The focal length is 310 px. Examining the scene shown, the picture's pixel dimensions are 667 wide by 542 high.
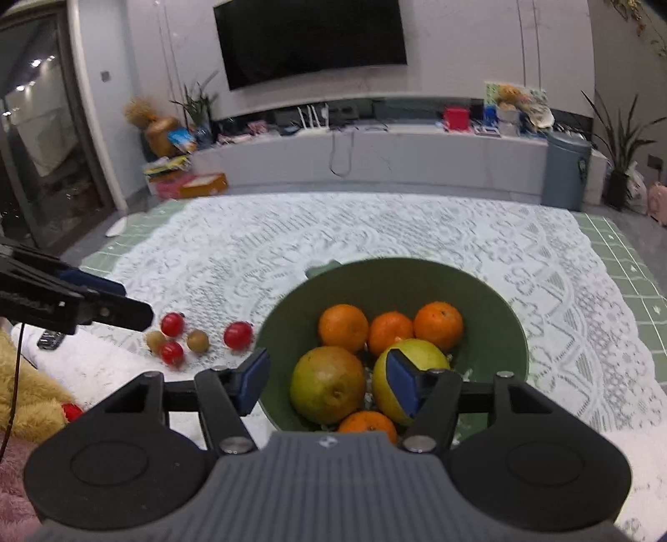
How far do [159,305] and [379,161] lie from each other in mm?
1568

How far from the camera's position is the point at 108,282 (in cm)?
19.8

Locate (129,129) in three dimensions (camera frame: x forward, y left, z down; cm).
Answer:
(224.4, 187.2, -142.0)

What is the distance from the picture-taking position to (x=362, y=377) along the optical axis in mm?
225

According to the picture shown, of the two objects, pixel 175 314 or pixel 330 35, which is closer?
pixel 175 314

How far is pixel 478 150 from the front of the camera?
1.461 metres

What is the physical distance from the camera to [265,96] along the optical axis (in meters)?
1.892

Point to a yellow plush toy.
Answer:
[25,388]

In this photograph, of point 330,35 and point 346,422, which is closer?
point 346,422

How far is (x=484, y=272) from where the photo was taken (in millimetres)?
380

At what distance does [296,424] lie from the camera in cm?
20.9

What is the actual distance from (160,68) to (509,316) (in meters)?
2.937

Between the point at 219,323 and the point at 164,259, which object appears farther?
the point at 164,259

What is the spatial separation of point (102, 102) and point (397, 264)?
304.7 cm

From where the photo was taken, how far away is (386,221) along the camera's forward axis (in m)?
0.522

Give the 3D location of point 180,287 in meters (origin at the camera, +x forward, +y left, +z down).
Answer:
(0.452, 0.233, 0.011)

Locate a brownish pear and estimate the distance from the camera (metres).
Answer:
(327,384), 0.210 metres

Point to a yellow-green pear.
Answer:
(417, 355)

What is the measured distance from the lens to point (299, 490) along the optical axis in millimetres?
41

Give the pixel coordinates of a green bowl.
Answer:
(496, 317)

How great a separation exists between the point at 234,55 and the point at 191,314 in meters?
2.079
